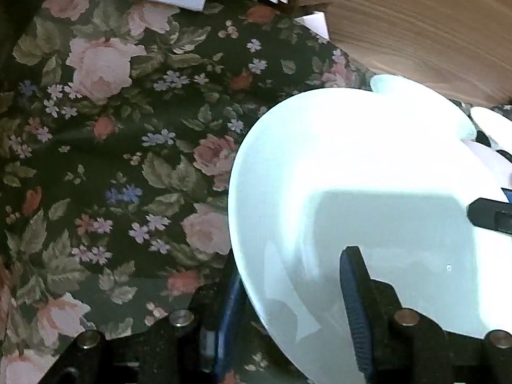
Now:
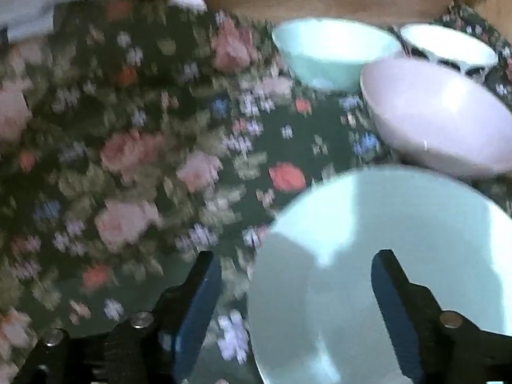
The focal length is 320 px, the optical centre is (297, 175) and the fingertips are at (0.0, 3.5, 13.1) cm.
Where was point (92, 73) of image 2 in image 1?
[211, 66]
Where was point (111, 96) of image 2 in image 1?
[214, 93]
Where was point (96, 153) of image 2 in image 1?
[189, 148]
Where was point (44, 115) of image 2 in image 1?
[142, 88]
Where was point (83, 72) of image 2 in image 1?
[202, 62]
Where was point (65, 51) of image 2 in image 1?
[195, 33]
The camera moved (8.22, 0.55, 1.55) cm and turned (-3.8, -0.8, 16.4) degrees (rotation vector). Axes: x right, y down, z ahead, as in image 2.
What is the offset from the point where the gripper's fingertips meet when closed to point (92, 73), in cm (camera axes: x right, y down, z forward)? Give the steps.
Match in image 1: (211, 66)
Lens distortion: too large to triangulate
Depth by eye ≈ 21.7 cm
Right of the camera ≈ -17.0 cm
Down from the camera ≈ -8.5 cm
From the fingertips = (right, down, depth) − fingertips = (-17.0, -8.5, 21.7) − (0.0, 3.5, 13.1) = (-17.0, -12.0, 8.6) cm
If I closed now, would that point be between the fingertips? no
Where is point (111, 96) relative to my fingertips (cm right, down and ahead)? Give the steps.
Match in image 1: (214, 93)
Lens distortion: too large to triangulate
Depth by eye ≈ 25.2 cm
Right of the camera ≈ -17.1 cm
Down from the camera ≈ -7.2 cm
From the fingertips = (right, down, depth) − fingertips = (-17.1, -7.2, 25.2) − (0.0, 3.5, 13.1) = (-17.1, -10.7, 12.1) cm
If I closed now, would that point be between the fingertips? no
